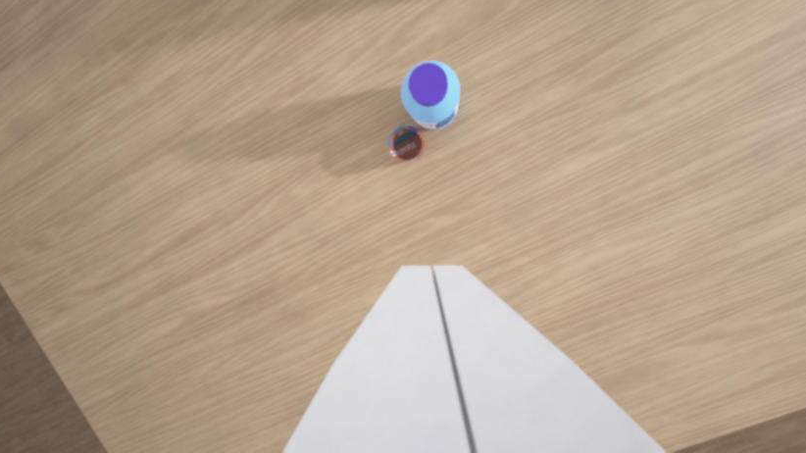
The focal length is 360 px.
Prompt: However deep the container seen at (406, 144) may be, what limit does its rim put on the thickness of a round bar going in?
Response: 1.2 inches

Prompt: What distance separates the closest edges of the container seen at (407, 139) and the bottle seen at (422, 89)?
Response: 0.2 inches

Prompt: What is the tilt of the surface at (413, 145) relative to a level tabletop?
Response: 0°

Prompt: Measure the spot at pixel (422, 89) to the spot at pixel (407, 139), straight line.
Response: 4.1 inches

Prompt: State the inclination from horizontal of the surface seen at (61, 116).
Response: 0°

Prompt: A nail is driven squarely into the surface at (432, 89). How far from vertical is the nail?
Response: 0°

